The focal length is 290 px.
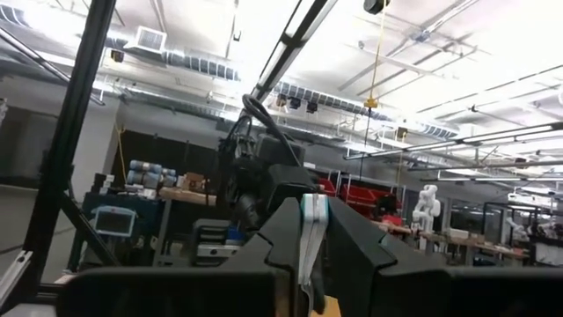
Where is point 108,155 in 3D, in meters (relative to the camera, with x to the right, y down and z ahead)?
(-2.833, -0.066, 4.589)

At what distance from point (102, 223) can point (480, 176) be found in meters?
6.013

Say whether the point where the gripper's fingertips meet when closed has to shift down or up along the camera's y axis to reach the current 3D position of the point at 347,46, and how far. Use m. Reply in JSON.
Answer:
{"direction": "up", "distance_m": 1.385}

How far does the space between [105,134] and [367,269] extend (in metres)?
5.439

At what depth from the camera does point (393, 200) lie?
15.564ft

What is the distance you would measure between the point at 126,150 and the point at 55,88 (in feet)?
5.908

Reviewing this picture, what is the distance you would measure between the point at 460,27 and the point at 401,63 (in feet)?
2.512

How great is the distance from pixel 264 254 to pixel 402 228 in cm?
393.2

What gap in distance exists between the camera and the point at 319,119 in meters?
5.314

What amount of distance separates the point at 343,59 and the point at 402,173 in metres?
2.879

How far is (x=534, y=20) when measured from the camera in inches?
104.98

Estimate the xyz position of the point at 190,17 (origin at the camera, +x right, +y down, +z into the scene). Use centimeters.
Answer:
(-110.1, -168.9, 336.1)

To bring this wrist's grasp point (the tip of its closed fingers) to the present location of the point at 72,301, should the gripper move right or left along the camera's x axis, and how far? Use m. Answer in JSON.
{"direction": "left", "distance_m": 0.037}

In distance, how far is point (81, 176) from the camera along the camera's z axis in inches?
169.88

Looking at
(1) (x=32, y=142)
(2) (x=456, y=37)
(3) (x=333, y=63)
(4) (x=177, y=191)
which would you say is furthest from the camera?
(1) (x=32, y=142)

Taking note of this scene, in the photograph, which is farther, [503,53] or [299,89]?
[299,89]

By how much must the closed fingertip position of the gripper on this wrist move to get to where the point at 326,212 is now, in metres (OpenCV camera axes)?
(0.004, 0.000, -0.011)

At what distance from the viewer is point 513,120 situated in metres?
4.426

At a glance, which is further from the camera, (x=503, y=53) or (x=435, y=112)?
(x=435, y=112)

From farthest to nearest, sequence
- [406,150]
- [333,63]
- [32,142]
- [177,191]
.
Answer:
[406,150]
[32,142]
[333,63]
[177,191]

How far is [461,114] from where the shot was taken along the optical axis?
4.602 metres

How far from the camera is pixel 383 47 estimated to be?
3.383m

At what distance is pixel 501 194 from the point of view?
5.409 meters

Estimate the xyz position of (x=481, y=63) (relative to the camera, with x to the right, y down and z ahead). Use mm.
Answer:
(2361, -1137, 3353)

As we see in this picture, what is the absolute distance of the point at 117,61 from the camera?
163.86 inches

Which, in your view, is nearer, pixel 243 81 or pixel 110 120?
pixel 243 81

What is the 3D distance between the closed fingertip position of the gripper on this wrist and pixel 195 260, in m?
0.189
